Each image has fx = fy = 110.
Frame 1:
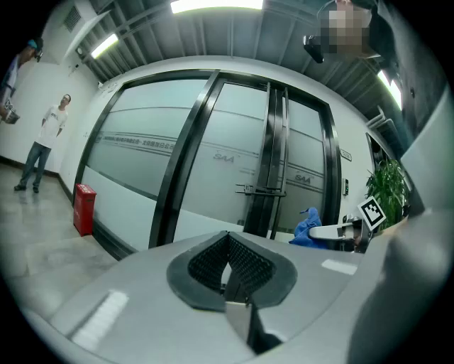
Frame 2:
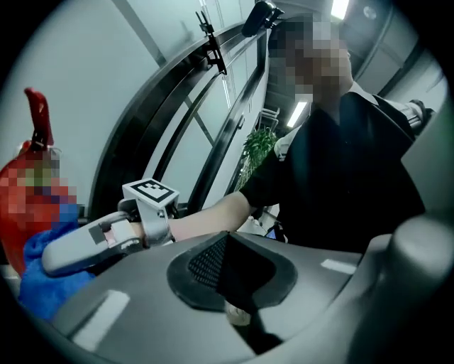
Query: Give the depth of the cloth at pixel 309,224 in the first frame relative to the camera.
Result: approx. 8.1in
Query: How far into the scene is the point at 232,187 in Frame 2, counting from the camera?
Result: approx. 98.7in
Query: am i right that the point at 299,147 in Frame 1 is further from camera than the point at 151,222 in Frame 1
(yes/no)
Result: yes
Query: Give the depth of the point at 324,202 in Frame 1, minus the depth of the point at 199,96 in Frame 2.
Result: 15.8in
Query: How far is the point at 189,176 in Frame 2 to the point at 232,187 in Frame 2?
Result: approx. 67.9in
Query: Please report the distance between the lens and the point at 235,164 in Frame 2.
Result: approx. 82.5in
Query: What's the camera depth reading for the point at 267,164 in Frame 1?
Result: approx. 38.0in
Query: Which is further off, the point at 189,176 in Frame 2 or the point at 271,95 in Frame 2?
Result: the point at 271,95 in Frame 2
